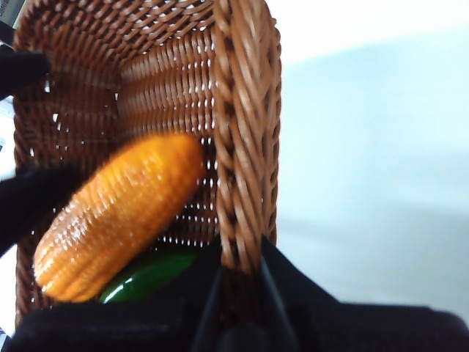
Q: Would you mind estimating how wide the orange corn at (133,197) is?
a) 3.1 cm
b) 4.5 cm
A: b) 4.5 cm
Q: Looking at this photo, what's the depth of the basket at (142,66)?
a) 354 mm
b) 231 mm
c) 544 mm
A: b) 231 mm
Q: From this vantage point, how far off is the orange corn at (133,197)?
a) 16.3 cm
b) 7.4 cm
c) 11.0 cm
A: a) 16.3 cm
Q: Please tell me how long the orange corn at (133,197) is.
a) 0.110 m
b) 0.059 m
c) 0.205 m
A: a) 0.110 m
